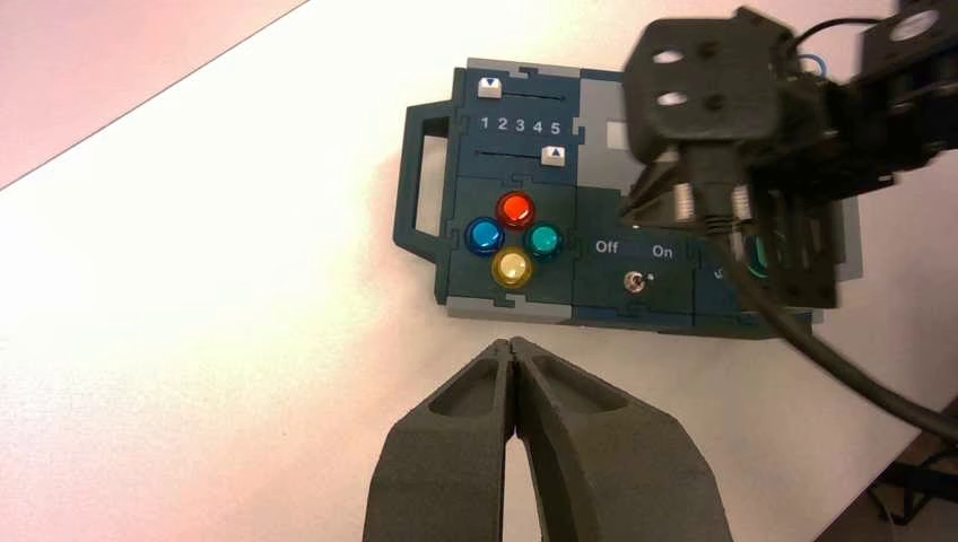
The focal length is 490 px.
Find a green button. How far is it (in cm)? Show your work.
Position in the image: (543, 237)
Opposite edges: (525, 241), (562, 241)
Size in pixels = 562 - 525 = 37 px
True size: about 2.9 cm
Distance = focal length * true size / size in pixels = 490 * 2.9 / 37 = 38.4 cm
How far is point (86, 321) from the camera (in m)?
0.454
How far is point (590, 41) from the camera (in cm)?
52.8
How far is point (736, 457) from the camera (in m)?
0.461
